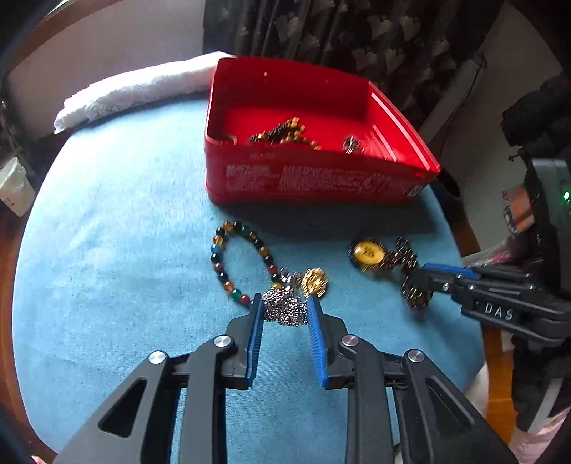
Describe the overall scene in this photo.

A robot's black grippers with blue tips reach over a table covered in light blue cloth. Several pieces of jewellery, including a beaded bracelet, lie on the cloth, and a red open box at the back holds a few more pieces. A second robot arm comes in from the right.

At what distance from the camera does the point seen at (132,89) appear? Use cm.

20.6 centimeters.

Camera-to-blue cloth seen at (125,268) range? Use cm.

14.4 centimeters.

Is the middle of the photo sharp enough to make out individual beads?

Yes, fairly sharp

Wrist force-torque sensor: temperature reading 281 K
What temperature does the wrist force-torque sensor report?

281 K

